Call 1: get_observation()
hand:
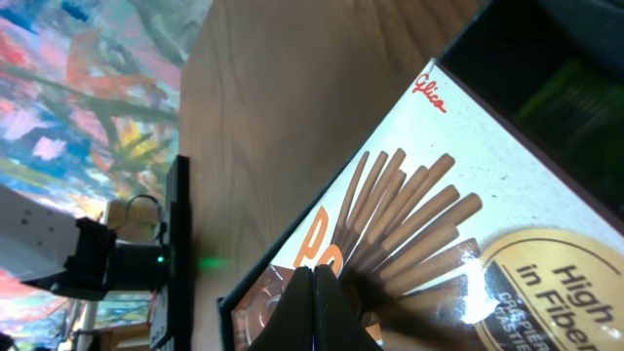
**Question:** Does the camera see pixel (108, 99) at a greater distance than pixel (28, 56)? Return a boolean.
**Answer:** true

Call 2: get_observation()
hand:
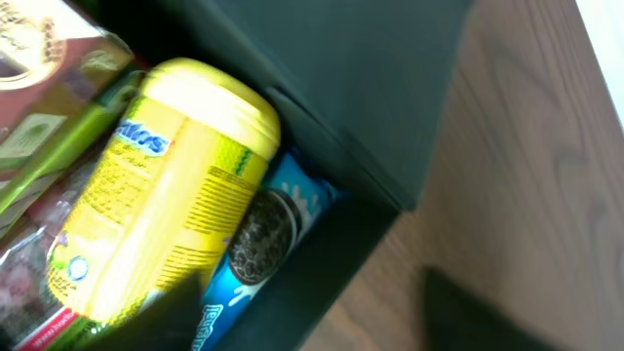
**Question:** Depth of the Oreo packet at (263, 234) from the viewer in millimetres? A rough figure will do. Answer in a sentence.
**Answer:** Its depth is about 151 millimetres.

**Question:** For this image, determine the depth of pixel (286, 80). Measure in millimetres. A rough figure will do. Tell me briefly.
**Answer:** Maybe 105 millimetres.

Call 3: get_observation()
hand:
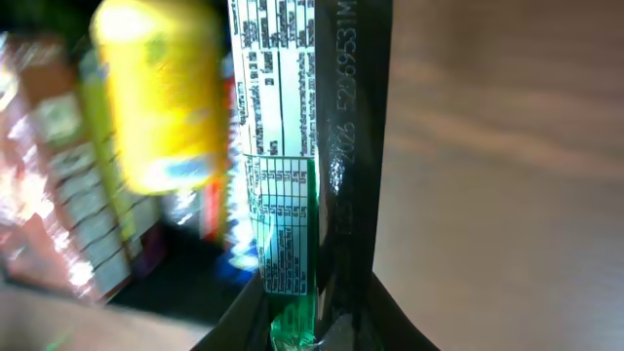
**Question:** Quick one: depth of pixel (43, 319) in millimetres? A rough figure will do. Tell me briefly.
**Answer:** 346 millimetres or so.

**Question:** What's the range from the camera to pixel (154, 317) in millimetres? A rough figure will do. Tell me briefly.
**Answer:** About 183 millimetres from the camera.

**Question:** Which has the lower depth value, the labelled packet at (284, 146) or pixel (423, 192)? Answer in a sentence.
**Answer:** The labelled packet at (284, 146) is the nearer one.

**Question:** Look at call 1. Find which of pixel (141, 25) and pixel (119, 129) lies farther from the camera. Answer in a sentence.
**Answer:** I'd go with pixel (119, 129).

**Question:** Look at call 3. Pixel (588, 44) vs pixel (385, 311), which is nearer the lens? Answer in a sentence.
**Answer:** Pixel (385, 311) is closer to the camera.

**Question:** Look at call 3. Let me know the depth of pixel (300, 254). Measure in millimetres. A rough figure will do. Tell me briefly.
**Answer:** 72 millimetres or so.

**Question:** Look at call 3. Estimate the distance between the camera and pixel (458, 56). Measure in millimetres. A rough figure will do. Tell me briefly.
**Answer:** Close to 176 millimetres.

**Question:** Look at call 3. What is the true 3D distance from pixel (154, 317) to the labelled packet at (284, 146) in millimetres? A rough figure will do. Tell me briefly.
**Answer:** Roughly 170 millimetres in a straight line.

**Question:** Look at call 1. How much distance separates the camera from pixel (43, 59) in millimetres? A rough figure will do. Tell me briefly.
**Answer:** Depth: 1014 millimetres.

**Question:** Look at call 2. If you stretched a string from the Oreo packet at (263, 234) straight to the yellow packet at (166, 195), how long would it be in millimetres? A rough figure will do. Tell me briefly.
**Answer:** About 58 millimetres apart.

